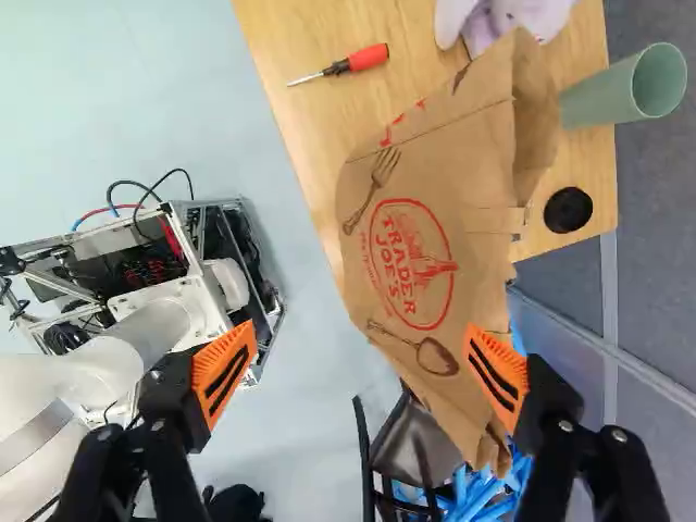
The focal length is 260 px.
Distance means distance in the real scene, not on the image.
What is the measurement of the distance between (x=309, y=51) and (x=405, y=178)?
315 mm

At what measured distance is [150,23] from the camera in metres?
0.875

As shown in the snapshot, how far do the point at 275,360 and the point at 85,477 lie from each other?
133.0cm

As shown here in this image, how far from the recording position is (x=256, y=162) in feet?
3.423

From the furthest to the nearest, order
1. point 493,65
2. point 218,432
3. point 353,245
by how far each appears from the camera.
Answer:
point 218,432 > point 353,245 > point 493,65

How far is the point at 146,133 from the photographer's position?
97.4 cm

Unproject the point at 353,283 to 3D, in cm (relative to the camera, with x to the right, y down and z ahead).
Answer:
(-0.7, 1.8, 40.3)

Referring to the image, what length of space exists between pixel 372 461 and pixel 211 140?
1.405 metres

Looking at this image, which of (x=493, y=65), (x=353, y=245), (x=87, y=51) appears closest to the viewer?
(x=493, y=65)

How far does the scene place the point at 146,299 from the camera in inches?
25.66

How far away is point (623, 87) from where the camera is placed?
0.948 feet

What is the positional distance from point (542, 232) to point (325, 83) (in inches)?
19.39

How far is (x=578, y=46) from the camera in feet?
1.376

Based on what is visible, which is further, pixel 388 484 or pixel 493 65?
pixel 388 484

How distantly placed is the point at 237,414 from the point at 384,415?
80.5cm

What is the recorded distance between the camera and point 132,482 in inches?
4.02

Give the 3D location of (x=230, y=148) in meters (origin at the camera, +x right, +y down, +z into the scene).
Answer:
(-0.507, -0.486, 1.019)

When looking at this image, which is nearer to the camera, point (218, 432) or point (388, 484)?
point (388, 484)

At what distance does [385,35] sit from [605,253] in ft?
2.168

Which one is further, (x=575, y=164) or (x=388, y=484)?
(x=388, y=484)

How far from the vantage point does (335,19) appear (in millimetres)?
389

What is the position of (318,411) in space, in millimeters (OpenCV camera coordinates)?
(-222, 772, 1430)

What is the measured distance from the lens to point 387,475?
104.5 cm
